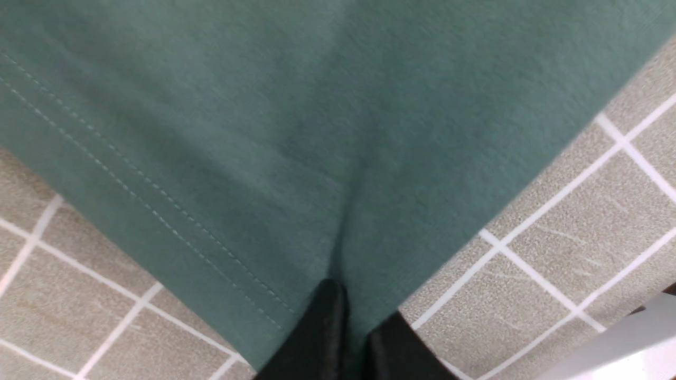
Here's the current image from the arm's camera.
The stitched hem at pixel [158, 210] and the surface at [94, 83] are 4.0 cm apart.
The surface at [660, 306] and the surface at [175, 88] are 20.3 cm apart.
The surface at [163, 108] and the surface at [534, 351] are 17.4 cm apart.
